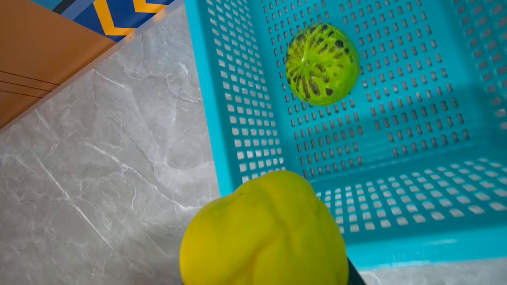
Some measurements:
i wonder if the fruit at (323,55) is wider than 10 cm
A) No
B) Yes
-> A
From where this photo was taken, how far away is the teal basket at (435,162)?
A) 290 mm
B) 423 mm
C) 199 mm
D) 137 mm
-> C
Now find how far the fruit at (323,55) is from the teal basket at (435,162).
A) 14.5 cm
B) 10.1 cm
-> A
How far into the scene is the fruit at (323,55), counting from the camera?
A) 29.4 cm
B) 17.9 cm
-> B
